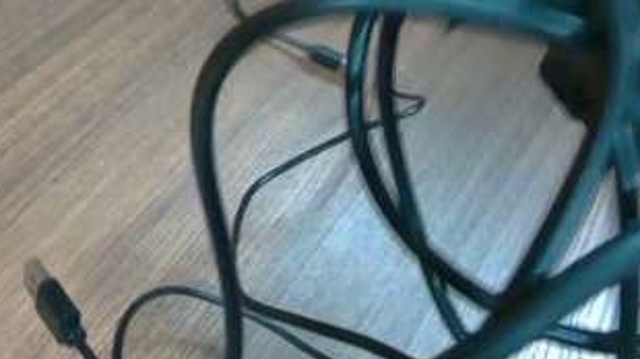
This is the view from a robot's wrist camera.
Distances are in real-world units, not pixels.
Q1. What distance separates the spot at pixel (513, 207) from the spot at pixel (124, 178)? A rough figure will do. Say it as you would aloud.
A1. Two hundred twenty-nine millimetres

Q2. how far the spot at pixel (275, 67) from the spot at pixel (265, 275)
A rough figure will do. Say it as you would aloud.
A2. One hundred thirty-two millimetres

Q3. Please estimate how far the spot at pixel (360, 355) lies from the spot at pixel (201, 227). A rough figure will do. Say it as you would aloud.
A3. Ninety-eight millimetres

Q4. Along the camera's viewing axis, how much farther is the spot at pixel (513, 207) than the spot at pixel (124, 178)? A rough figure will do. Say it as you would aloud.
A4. Ninety-three millimetres

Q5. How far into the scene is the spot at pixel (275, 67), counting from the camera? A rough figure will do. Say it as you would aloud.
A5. Three hundred ninety-three millimetres

